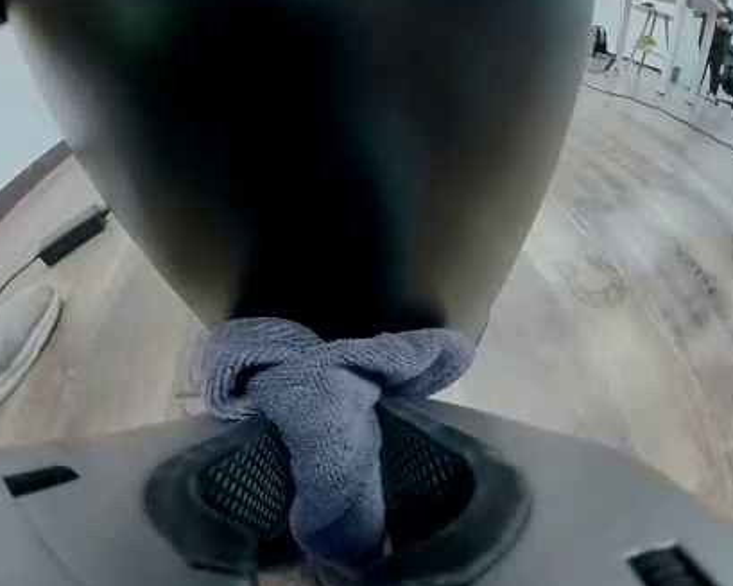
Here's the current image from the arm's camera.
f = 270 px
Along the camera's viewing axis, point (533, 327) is 18 cm out.
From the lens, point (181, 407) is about 16 cm away.
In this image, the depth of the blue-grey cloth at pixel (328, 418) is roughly 6 cm.
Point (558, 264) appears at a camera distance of 22 cm.
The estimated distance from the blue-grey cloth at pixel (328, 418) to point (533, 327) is 18 cm.
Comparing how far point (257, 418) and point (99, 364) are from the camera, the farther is point (99, 364).
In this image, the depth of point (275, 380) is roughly 6 cm.
